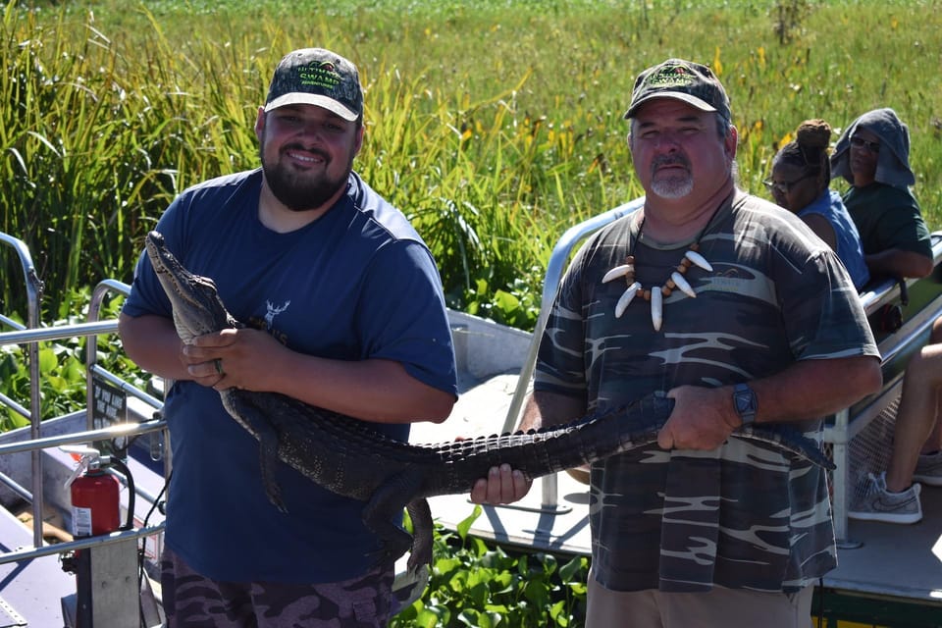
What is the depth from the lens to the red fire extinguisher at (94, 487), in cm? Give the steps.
Edges: (93, 449), (94, 536)
Physical size parallel to the image plane ≈ 27.7 cm
Size in the image = √((94 - 93)² + (536 - 449)²) = 87 px
Focal length ≈ 1140 px
Distance = focal length · physical size / size in the image = 1140 · 27.7 / 87 = 363.0 cm
